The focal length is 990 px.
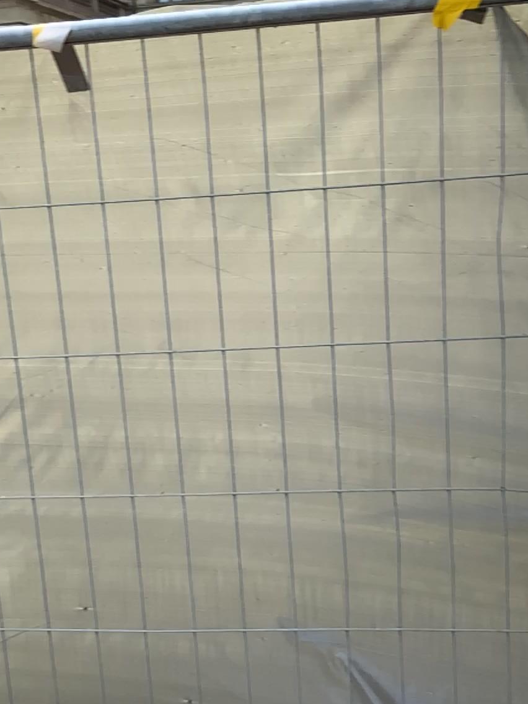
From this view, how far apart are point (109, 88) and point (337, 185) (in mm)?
481

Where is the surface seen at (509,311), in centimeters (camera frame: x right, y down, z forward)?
(48, -8, 196)

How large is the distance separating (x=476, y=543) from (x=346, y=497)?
0.31 meters

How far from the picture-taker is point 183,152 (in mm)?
2011

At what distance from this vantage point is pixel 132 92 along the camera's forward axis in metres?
1.94

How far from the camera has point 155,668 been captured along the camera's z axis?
252cm

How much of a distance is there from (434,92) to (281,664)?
1.40 meters

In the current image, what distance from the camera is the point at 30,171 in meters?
2.10

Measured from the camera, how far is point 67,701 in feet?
8.45

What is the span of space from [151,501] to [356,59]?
115cm

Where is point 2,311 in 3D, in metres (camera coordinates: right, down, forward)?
(-0.60, -0.09, 2.28)

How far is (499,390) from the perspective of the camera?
201 centimetres

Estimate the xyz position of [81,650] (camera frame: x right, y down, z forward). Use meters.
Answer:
(-0.48, 0.78, 2.56)

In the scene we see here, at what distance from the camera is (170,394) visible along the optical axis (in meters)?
2.29

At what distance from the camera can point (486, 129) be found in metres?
1.85

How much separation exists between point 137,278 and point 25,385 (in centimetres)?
42

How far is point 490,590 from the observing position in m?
2.18

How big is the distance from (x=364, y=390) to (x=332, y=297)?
22 centimetres
